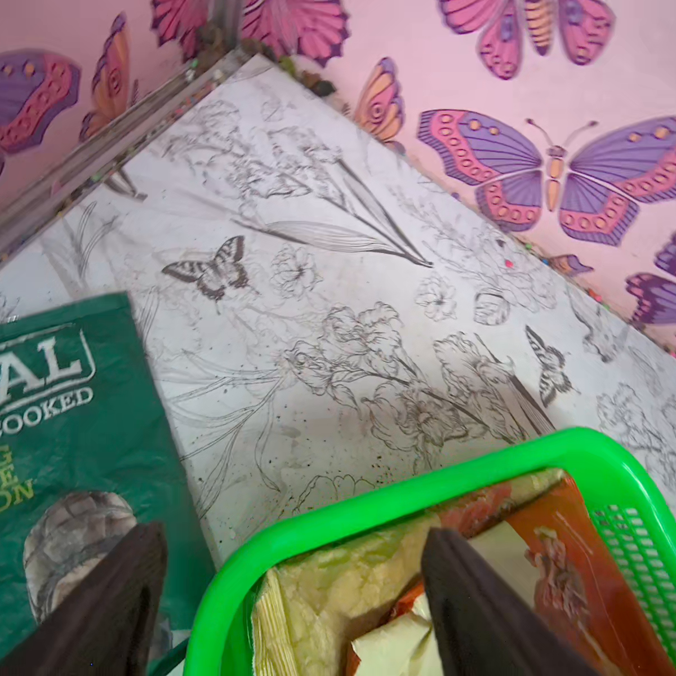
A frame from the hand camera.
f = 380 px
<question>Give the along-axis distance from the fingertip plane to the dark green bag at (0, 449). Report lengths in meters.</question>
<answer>approx. 0.131 m</answer>
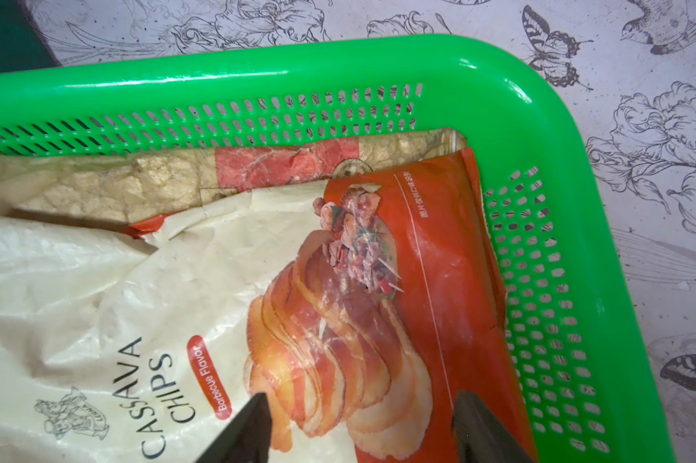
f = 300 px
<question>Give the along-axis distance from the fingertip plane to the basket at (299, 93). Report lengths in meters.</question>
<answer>approx. 0.113 m</answer>
